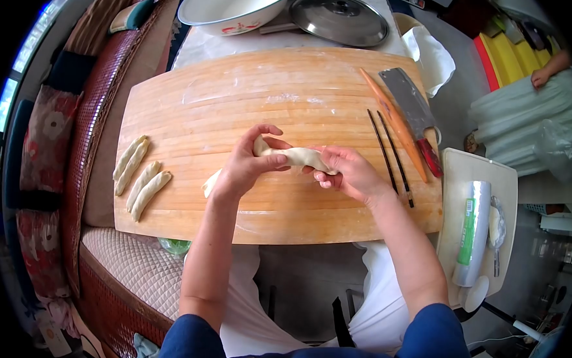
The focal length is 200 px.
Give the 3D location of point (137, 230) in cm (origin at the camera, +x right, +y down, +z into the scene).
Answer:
(-43.2, 14.2, 44.2)

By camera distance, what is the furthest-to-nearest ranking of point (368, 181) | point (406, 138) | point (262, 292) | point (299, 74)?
point (262, 292) → point (299, 74) → point (406, 138) → point (368, 181)

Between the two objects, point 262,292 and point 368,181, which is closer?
point 368,181

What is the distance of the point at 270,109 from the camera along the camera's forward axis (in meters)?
0.442

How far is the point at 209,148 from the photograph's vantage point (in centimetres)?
43.9

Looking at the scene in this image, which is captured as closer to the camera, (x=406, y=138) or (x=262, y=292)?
(x=406, y=138)

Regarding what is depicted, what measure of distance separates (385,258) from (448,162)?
0.325 metres

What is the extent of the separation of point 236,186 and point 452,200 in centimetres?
55.8

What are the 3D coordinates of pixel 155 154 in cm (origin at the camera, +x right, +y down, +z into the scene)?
(-36.0, -7.0, 46.2)

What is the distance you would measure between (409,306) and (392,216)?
18.6 cm

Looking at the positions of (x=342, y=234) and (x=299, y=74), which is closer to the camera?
(x=342, y=234)

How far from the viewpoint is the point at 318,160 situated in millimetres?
327

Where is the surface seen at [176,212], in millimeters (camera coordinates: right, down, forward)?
(-267, 78, 429)

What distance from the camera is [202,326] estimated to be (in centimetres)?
21.8

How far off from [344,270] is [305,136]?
0.695 m

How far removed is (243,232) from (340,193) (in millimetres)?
225

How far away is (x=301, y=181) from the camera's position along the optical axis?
417 millimetres

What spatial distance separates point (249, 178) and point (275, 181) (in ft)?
0.376

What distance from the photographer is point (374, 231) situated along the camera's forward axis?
393 millimetres

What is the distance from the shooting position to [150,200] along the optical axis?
0.444m

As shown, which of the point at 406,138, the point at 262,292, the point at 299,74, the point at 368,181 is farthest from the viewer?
the point at 262,292

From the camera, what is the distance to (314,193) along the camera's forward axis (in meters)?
0.414

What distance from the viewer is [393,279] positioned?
335mm
